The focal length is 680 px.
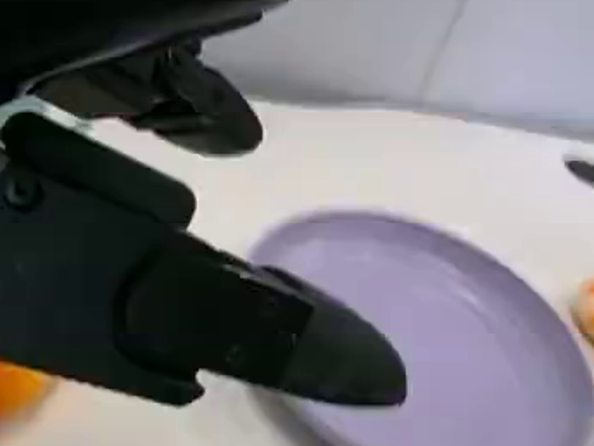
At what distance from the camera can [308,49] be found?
0.648m

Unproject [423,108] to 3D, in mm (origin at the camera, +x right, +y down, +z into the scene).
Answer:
(137, -124, 725)

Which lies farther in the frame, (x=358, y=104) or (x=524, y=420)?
(x=358, y=104)

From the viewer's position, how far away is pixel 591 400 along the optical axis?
1.200 feet

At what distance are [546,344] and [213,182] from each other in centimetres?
25.2

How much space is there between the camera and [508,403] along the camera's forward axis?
0.381 meters

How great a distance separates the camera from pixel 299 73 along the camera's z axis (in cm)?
66.3

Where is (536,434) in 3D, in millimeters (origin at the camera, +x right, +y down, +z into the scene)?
(125, 110, 360)

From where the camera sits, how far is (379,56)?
2.215 feet

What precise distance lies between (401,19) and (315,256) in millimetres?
321

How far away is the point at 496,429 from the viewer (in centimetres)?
36.3

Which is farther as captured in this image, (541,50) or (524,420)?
(541,50)

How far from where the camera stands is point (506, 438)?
1.174 ft

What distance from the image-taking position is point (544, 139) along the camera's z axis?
0.748 m

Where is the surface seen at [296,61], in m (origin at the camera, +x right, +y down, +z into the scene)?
(-0.001, -0.158, 0.653)

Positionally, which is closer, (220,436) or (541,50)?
(220,436)

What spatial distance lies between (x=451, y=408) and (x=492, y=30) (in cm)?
45.6

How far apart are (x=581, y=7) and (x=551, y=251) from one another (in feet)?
1.014

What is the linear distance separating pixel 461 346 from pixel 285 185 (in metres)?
0.186

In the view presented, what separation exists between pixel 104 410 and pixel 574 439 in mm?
229

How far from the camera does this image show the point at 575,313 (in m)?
0.475
